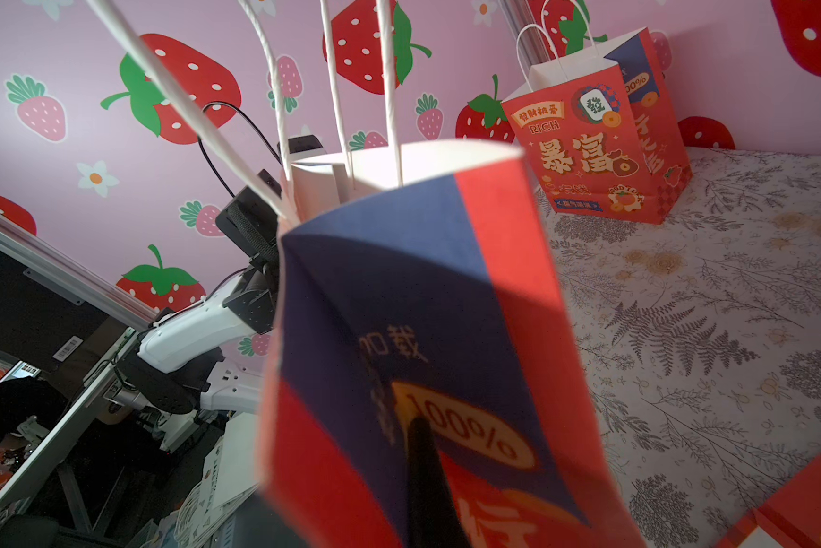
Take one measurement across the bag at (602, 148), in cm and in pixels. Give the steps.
Real span ~ 28.6 cm
Edges: (570, 54), (626, 220)
Apparent span = sqrt((626 - 570)**2 + (220 - 54)**2) = 175 px
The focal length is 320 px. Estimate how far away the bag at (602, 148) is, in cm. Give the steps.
Depth = focal length * real span / apparent span = 320 * 28.6 / 175 = 52.3 cm
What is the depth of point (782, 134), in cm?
47.7
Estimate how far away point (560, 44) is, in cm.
69.1
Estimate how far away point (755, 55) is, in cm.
44.2
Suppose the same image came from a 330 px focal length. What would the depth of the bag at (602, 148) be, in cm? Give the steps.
Depth = focal length * real span / apparent span = 330 * 28.6 / 175 = 53.9 cm
